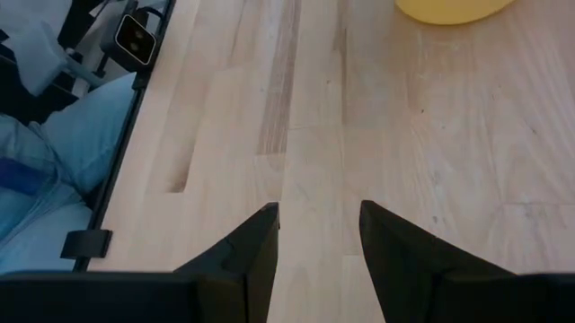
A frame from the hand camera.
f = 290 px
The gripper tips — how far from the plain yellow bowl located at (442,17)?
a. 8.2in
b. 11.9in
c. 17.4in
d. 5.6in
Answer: a.
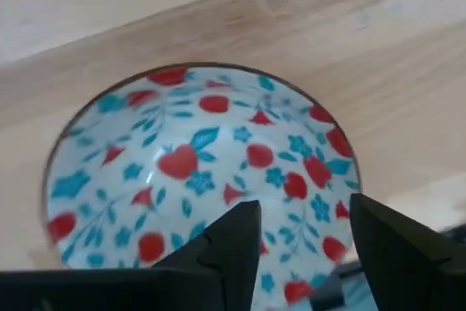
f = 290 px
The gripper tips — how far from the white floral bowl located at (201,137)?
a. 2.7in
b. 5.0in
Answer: a.
